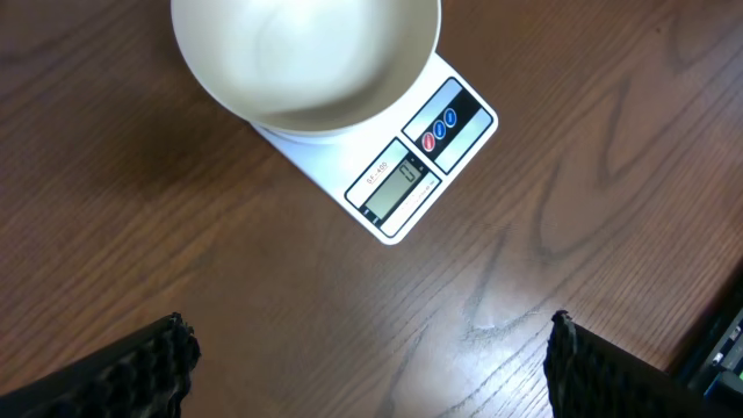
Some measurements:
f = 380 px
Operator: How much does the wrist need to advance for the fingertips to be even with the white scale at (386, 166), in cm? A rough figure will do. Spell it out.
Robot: Twenty-three centimetres
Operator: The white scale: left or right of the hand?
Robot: Right
